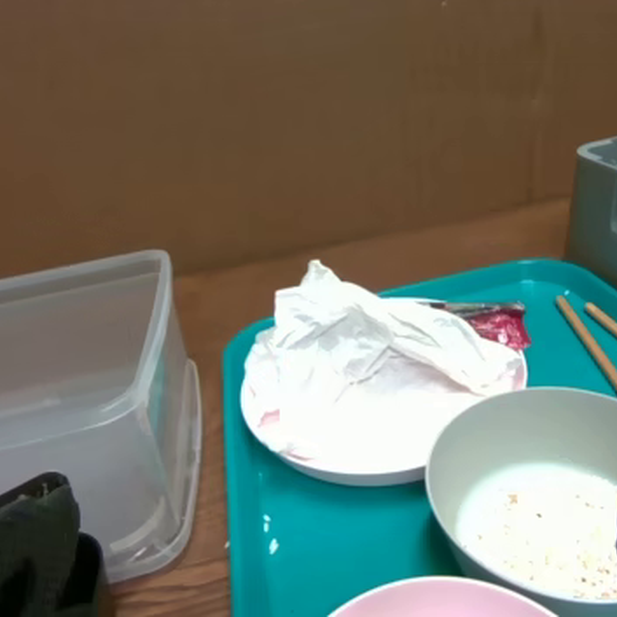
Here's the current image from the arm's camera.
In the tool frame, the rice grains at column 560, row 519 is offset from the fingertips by ten centimetres right, fourteen centimetres down and thirteen centimetres forward.
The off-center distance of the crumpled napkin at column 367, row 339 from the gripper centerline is one centimetre right.
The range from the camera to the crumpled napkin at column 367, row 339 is thirty-four centimetres.
